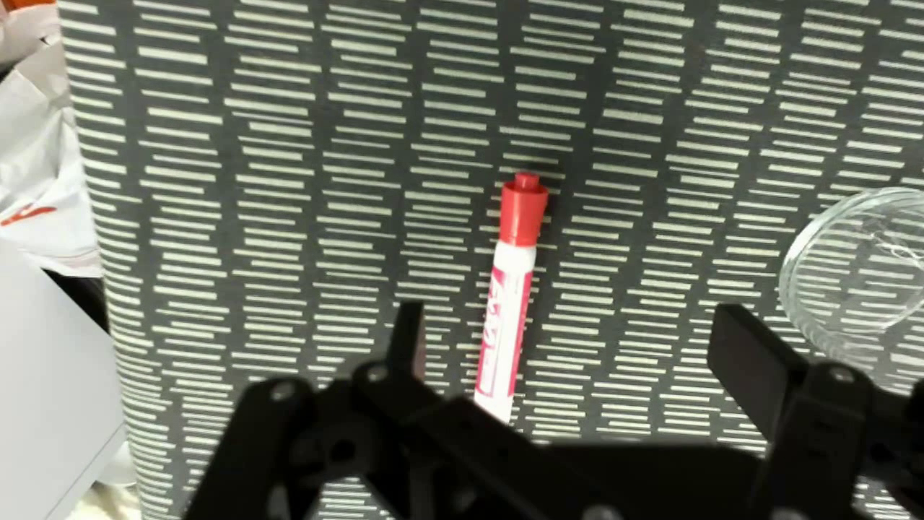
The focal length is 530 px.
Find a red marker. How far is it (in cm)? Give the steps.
Location: (524, 196)
Edge pixels: (488, 293), (528, 300)
Apparent size = √((528 - 488)² + (300 - 293)²) = 41 px
True size ≈ 1.7 cm
Depth = focal length × true size / apparent size = 530 × 1.7 / 41 = 22.0 cm
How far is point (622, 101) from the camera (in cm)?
20.7
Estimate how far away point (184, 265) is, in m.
0.232
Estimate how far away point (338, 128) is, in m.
0.209
